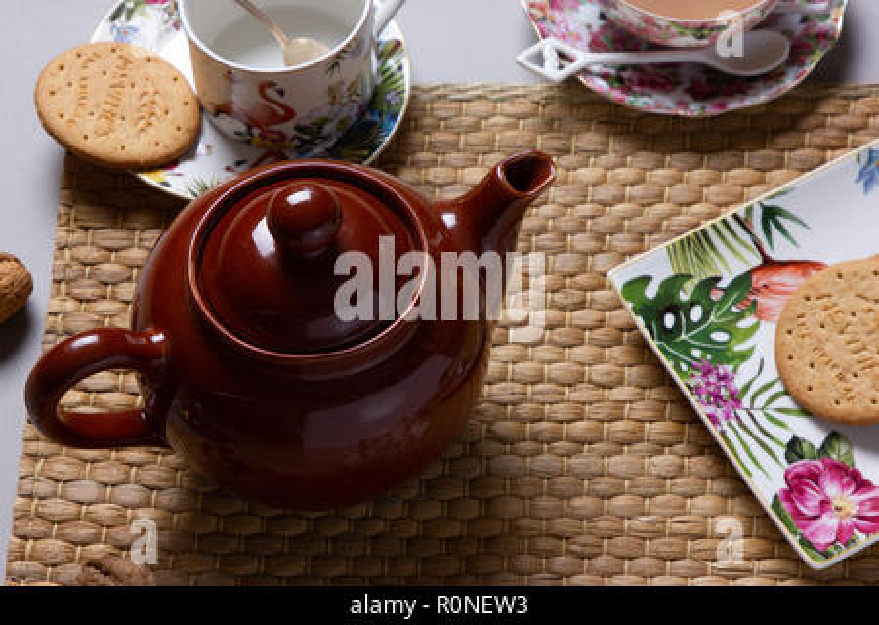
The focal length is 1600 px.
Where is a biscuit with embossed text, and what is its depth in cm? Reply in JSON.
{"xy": [118, 106], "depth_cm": 74.7}
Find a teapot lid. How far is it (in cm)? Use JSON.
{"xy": [299, 264], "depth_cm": 57.1}
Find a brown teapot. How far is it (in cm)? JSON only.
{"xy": [292, 336], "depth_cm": 57.5}
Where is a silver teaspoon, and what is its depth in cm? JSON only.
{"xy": [577, 61], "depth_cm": 76.3}
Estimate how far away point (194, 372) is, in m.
0.599
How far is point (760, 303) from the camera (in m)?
0.727
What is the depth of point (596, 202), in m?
0.757
